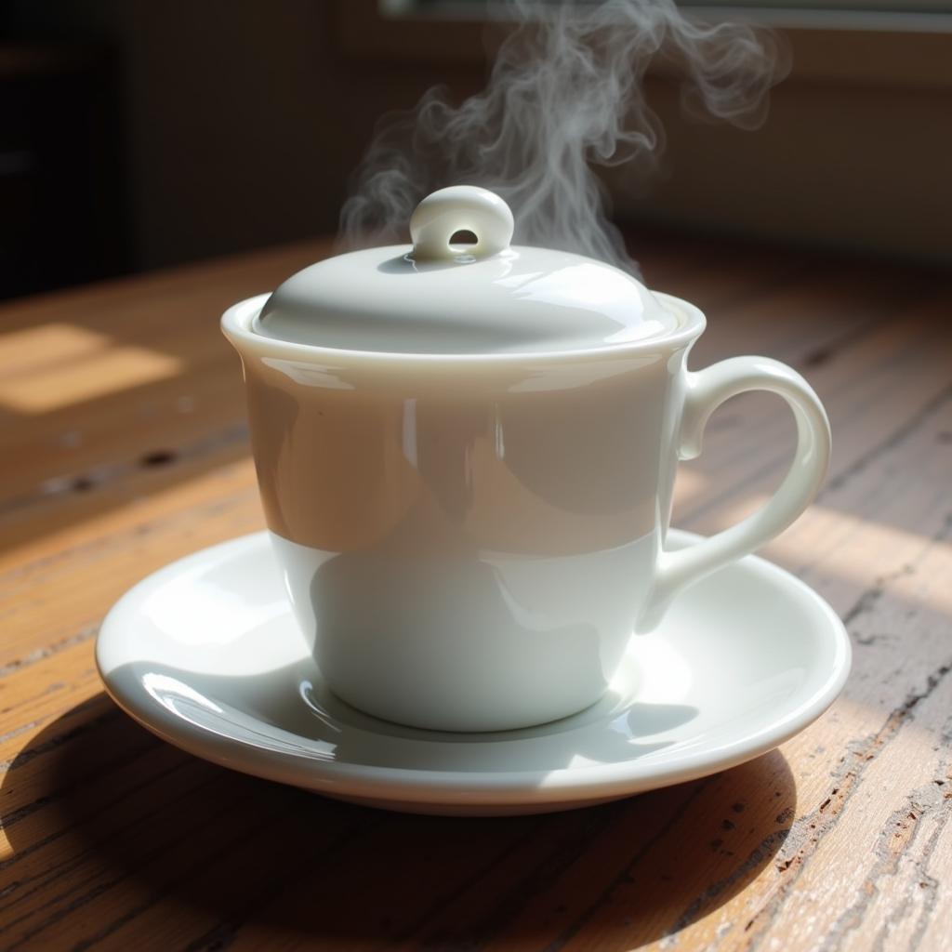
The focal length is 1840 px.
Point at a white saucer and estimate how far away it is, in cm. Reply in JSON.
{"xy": [599, 754], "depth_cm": 36.1}
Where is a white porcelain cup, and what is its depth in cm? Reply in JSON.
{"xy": [494, 509], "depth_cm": 34.9}
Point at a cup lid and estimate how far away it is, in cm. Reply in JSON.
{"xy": [461, 291], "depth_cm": 34.8}
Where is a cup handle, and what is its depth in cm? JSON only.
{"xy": [781, 500], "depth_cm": 38.2}
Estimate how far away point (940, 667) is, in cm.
41.7
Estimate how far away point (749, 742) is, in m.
0.330
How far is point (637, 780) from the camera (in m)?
0.318
